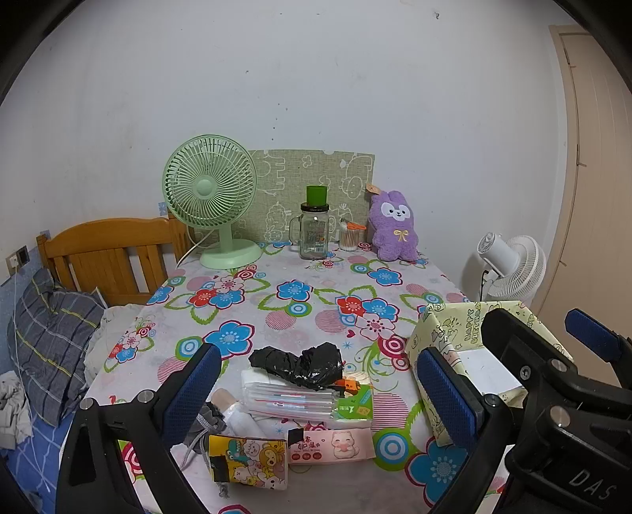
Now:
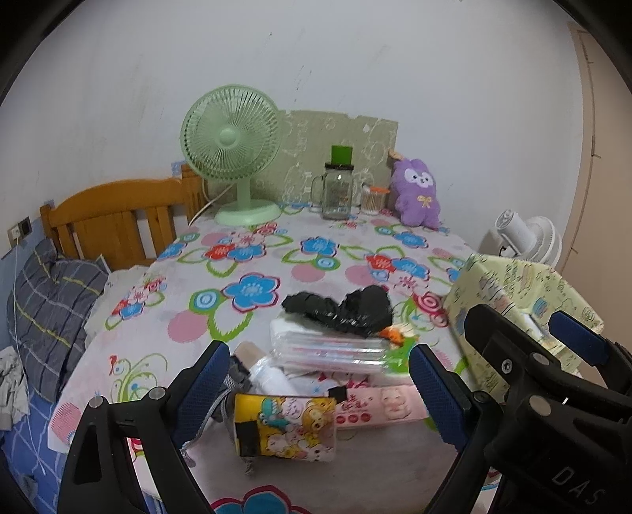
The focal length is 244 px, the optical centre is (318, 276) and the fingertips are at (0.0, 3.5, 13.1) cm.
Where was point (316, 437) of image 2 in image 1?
[271, 470]
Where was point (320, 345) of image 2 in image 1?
[278, 396]
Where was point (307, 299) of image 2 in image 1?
[269, 355]
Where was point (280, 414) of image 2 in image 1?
[242, 452]
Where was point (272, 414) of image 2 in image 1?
[236, 452]
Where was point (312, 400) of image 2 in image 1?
[267, 442]
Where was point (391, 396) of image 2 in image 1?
[341, 438]
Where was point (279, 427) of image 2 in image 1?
[242, 462]
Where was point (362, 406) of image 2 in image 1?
[315, 446]
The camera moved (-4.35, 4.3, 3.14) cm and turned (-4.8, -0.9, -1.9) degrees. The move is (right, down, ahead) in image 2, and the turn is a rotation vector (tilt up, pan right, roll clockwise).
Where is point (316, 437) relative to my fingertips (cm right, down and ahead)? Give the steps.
In image 1: (271, 470)
Lens distortion: too large to triangulate
Depth ≈ 14.8 cm
Right of the camera ≈ -0.2 cm
Down from the camera ≈ 11.5 cm
From the fingertips = (right, down, depth) − fingertips = (-0.2, 11.5, 14.8) − (0.0, 3.5, 13.1) = (-0.2, 8.0, 1.7) cm
If I closed now, would that point be between the fingertips? no
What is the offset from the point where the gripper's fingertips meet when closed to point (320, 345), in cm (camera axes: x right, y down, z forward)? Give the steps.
In image 1: (278, 396)
Lens distortion: too large to triangulate
Depth ≈ 20.6 cm
Right of the camera ≈ 0.2 cm
Down from the camera ≈ 6.0 cm
From the fingertips = (right, down, depth) − fingertips = (0.2, 6.0, 20.6) − (0.0, 3.5, 13.1) = (0.2, 2.5, 7.5) cm
If I closed now, would that point be between the fingertips? no
